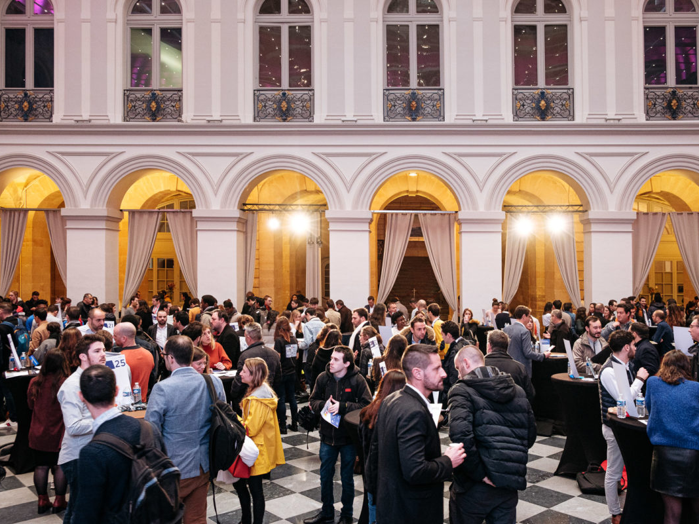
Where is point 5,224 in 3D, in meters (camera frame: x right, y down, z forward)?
(-7.81, -0.86, 12.66)

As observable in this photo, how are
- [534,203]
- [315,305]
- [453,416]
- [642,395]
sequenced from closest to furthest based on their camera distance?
[453,416] → [642,395] → [315,305] → [534,203]

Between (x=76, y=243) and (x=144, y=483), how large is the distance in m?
10.9

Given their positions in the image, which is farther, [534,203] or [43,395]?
[534,203]

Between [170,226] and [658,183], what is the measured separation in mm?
12205

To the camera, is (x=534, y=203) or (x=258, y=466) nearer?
(x=258, y=466)

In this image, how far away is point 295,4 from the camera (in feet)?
40.7

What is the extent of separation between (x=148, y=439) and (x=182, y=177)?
10.2 m

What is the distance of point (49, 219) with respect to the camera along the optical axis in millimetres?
12475

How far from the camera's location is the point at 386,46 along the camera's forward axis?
483 inches

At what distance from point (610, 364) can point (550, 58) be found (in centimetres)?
970

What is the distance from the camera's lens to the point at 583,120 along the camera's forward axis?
11707 mm

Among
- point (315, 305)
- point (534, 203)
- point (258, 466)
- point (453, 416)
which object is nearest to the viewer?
point (453, 416)

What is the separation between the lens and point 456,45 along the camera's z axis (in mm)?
11852

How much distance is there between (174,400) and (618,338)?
11.2ft

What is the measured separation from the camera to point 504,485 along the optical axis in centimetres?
295

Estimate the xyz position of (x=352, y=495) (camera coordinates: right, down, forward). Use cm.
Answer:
(3, 184, 432)

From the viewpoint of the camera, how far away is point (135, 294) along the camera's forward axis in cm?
1258

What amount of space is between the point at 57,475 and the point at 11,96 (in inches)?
412

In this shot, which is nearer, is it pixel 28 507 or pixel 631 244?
pixel 28 507

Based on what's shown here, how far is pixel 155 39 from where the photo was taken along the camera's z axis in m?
12.3

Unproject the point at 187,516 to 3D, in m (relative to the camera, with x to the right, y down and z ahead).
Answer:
(-1.05, 1.64, 3.57)

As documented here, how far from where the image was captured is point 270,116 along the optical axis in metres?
12.1
